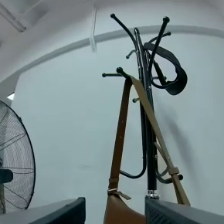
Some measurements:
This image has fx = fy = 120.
Operator: The point at (83, 99) and the point at (51, 90): which of them is farther from the lens?
Robot: The point at (51, 90).
Operator: If I drew a straight line from the point at (163, 42) to the point at (90, 67), how long would it be?
Robot: 24.7 inches.
Operator: In three-dimensional space, how far apart are the point at (83, 99) and the point at (151, 161)?
Robot: 26.3 inches.
